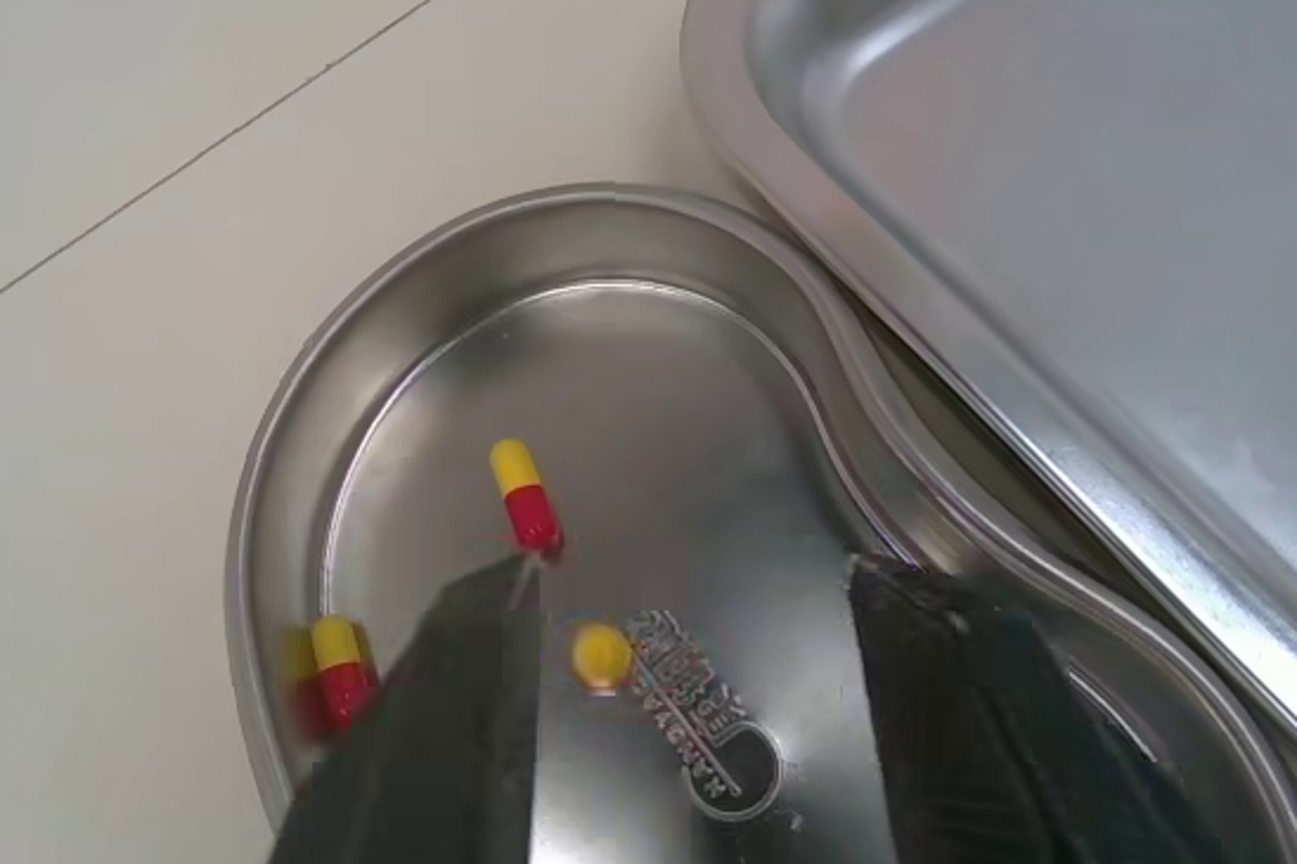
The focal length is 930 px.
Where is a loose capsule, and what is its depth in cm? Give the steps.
Pixel: (604, 656)
Opposite edges: (602, 623), (602, 694)
Size in the image = 694 - 623 = 71 px
Physical size ≈ 1.2 cm
Depth = focal length × physical size / size in the image = 930 × 1.2 / 71 = 15.7 cm
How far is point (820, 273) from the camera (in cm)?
15.3
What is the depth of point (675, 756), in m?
0.150
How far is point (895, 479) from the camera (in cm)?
14.4
